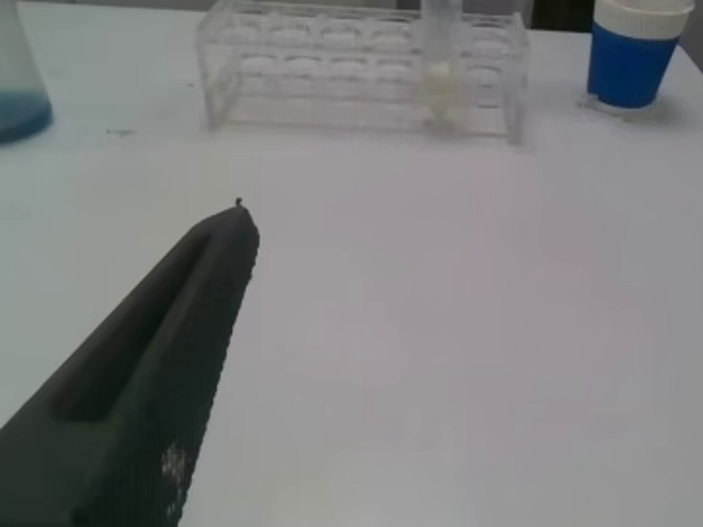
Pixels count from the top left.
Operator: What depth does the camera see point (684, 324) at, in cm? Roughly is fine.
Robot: 32 centimetres.
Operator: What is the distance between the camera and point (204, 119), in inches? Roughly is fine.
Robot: 20 inches.
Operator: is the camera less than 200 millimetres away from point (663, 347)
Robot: No.
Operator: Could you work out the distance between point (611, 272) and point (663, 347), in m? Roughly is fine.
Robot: 0.06 metres.
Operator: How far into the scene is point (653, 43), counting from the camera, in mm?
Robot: 462 millimetres.
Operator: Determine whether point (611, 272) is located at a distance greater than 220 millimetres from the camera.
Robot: Yes.
